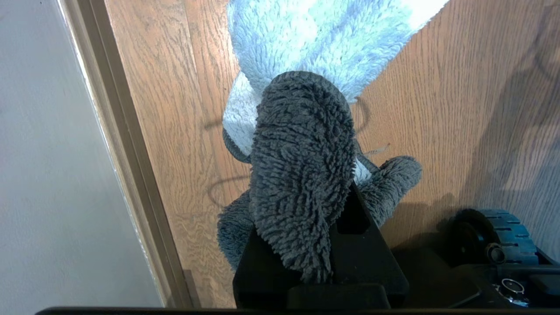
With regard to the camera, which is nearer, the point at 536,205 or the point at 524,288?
the point at 524,288

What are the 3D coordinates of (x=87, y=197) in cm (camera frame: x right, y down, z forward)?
(-28.1, 5.1, 41.0)

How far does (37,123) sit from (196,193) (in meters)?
0.280

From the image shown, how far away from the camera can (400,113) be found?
49.2cm

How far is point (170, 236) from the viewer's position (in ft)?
1.970

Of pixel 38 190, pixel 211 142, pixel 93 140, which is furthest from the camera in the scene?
pixel 211 142

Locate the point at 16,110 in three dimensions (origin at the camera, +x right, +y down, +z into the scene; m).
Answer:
(-0.295, -0.058, 0.316)

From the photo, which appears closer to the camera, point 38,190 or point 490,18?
point 38,190

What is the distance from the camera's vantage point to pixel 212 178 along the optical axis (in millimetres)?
552

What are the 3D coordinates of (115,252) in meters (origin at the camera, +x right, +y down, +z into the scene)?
(-0.270, 0.147, 0.462)

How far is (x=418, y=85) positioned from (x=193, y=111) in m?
0.384

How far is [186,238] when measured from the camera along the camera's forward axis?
0.610 m

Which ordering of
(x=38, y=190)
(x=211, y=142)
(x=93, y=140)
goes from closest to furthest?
1. (x=38, y=190)
2. (x=93, y=140)
3. (x=211, y=142)

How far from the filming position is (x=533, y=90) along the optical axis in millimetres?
466

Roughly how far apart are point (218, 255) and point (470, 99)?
57.2 cm

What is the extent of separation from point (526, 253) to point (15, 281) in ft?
2.191

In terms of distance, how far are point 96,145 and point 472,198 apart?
66.8 cm

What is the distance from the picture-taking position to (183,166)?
54.3 cm

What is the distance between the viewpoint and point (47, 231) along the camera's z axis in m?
0.347

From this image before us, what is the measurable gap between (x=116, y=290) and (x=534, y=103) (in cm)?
75.7

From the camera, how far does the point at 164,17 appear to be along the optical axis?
0.443m

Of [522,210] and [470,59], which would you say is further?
[522,210]

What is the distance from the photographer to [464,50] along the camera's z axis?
44.8 cm
